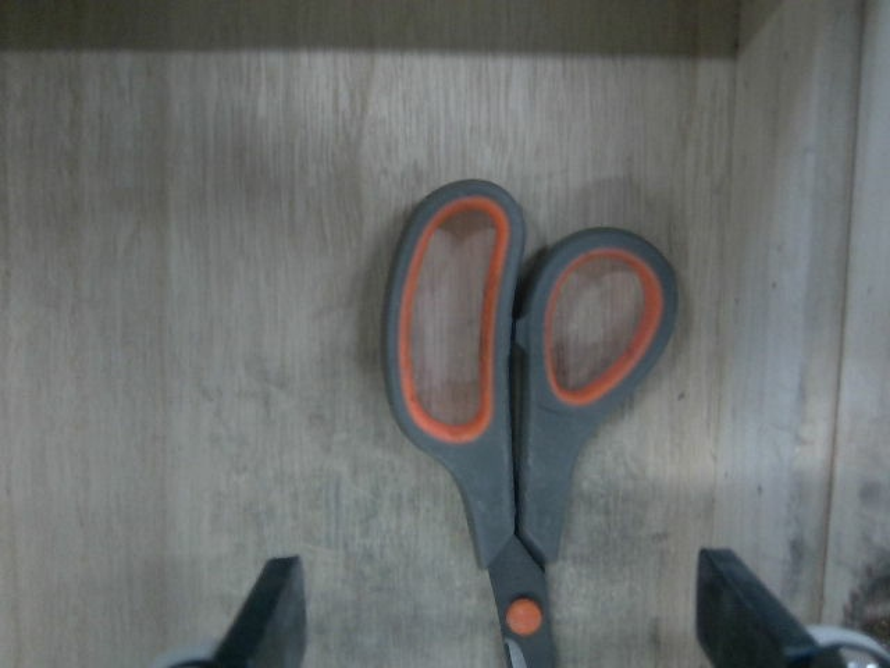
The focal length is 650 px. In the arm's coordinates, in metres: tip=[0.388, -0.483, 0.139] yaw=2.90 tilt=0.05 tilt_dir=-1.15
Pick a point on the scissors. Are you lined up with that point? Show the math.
Scissors: pixel (520, 377)
Going straight down, the gripper lands at: (493, 542)
Offset right in the image ~ 0.008 m
Offset up in the image ~ 0.045 m
Image right, in the arm's axes = (cos(yaw), sin(yaw)) = (cos(2.90), sin(2.90)) = (-0.971, 0.239)
Image up, in the arm's axes = (-sin(yaw), cos(yaw)) = (-0.239, -0.971)
Move = offset right * image right + offset up * image up = 0.008 * (-0.971, 0.239) + 0.045 * (-0.239, -0.971) = (-0.019, -0.042) m
New position = tip + move = (0.388, -0.483) + (-0.019, -0.042) = (0.369, -0.525) m
Length of the move = sqrt((-0.019)**2 + (-0.042)**2) = 0.046 m
Lined up (within 0.02 m)? 0.046 >= 0.02, so no
